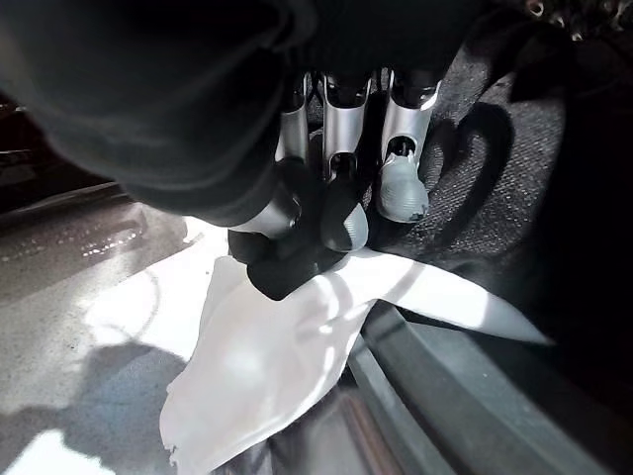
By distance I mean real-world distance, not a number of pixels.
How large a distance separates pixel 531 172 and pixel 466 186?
1.9 centimetres

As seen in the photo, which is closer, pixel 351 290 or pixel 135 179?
pixel 135 179

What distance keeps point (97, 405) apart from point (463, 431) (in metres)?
0.426

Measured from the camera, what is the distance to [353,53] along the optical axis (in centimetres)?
6.8

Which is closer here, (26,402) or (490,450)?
(490,450)

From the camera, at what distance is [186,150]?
0.180ft

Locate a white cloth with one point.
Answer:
(278, 357)

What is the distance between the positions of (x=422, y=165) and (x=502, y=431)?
0.285 ft

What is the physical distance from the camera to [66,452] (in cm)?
35.4

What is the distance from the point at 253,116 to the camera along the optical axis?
60 mm

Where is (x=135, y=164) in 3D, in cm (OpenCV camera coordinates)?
(-3.0, -1.6, 5.6)

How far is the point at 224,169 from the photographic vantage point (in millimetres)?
62

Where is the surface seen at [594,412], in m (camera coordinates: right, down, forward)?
(0.085, 0.047, 0.090)

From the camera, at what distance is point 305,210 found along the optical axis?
0.342 ft

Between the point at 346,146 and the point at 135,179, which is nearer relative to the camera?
the point at 135,179

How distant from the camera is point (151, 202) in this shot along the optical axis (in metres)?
0.069

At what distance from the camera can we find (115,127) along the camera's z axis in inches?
1.90

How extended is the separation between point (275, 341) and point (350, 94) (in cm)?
9.5
